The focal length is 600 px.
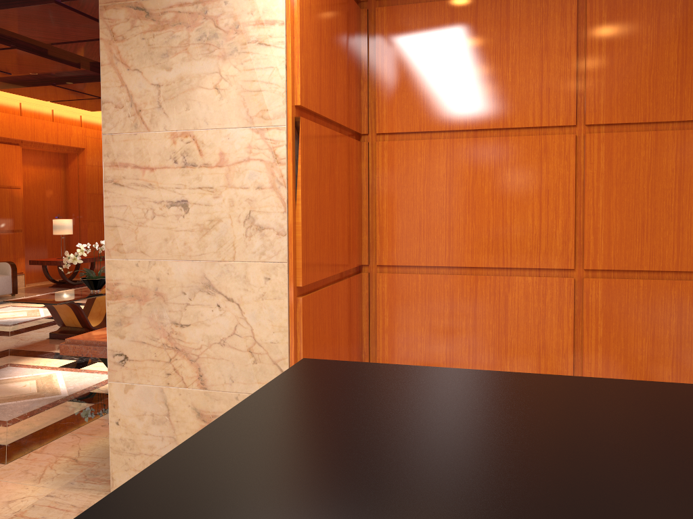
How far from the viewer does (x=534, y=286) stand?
3415mm

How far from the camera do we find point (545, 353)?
341 cm

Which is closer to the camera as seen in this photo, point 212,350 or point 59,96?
point 212,350

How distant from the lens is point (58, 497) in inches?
118

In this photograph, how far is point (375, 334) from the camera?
3.71 meters

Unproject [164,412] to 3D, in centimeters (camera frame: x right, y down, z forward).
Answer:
(-86, 84, 283)

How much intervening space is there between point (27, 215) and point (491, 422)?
41.7ft

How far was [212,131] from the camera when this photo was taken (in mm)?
2695

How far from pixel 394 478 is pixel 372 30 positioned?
3.35 m

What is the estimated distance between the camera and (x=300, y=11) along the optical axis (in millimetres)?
2616

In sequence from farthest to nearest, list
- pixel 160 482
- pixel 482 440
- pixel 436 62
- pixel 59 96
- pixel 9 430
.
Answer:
pixel 59 96 → pixel 9 430 → pixel 436 62 → pixel 482 440 → pixel 160 482

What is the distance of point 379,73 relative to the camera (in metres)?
3.61

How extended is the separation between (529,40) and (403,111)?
803 millimetres

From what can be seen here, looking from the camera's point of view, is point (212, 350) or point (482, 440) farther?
point (212, 350)

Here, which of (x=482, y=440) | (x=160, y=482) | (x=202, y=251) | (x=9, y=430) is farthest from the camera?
(x=9, y=430)

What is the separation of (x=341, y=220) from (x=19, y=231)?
9.93 metres

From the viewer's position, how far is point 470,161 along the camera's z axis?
3.48 meters

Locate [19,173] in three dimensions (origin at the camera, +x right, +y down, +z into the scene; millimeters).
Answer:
(-6045, -1151, 11078)

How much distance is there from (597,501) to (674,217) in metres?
3.04

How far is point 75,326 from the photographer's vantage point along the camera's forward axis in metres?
6.76

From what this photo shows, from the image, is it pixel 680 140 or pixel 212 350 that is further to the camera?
pixel 680 140

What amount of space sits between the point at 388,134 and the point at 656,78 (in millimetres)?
1485

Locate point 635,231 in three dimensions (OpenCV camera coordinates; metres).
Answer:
(1.57, -0.02, 3.26)
